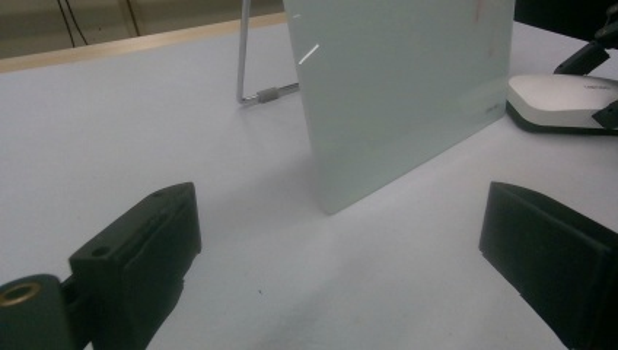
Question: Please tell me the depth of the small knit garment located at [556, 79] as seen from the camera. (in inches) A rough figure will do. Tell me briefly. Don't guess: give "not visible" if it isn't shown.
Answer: not visible

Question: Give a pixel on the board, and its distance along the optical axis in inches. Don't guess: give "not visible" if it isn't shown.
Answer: [394, 94], 8 inches

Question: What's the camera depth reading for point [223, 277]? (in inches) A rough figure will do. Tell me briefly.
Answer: Around 7 inches.

